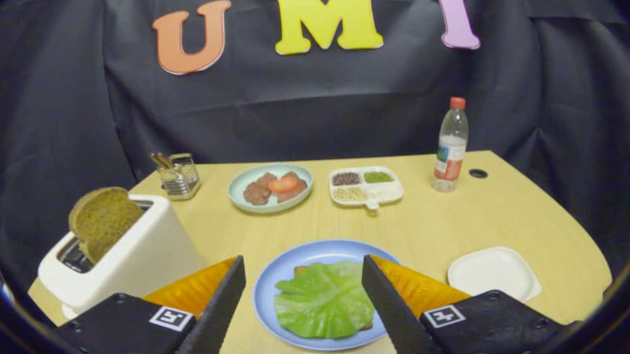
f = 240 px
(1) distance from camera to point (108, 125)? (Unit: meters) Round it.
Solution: 0.66 meters
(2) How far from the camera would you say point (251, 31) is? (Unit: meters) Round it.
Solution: 0.62 meters
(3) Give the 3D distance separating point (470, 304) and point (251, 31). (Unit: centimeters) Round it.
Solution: 86 centimeters
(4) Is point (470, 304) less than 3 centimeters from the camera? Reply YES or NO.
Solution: NO
